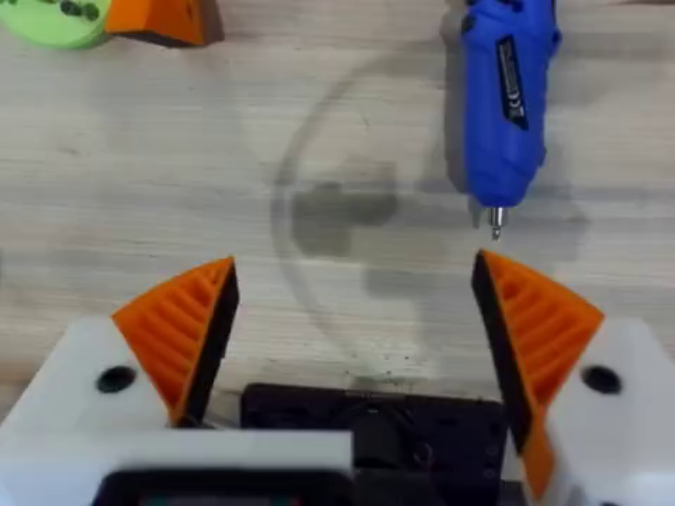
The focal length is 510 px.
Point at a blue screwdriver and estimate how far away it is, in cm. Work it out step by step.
Location: (511, 33)
Opposite edges: (464, 120), (543, 120)
Size in the image = 543 - 464 = 79 px
Real size ≈ 4.4 cm
Depth = focal length * real size / size in the image = 510 * 4.4 / 79 = 28.4 cm
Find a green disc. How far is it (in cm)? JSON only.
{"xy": [66, 30], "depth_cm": 31.3}
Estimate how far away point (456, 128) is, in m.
0.335
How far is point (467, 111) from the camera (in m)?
0.304
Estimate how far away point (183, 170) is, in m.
0.352
